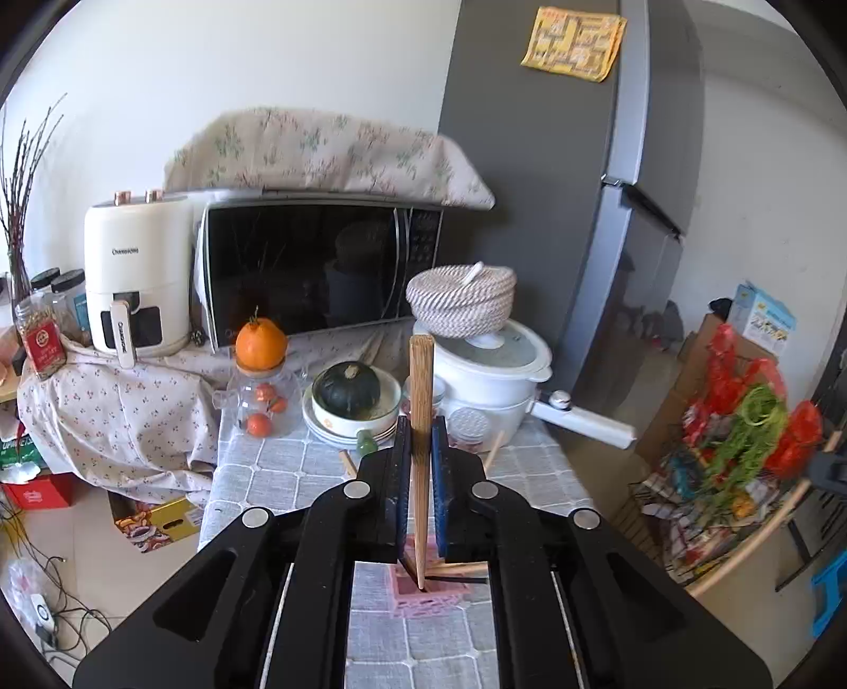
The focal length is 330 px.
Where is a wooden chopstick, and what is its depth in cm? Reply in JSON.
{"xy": [422, 345], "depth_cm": 10.9}
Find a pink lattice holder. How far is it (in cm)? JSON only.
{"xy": [410, 603], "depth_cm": 25.4}
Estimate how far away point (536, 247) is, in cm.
67.5
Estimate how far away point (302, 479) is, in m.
0.441
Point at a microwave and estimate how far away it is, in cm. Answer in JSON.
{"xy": [307, 262], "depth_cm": 52.4}
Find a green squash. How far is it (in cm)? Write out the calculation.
Pixel: (345, 388)
Endpoints: (313, 390), (379, 390)
Span in the image = 379 - 313 = 66 px
Real span ≈ 11.0 cm
Distance = focal length · real span / span in the image = 330 · 11.0 / 66 = 55.0 cm
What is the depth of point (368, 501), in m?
0.076
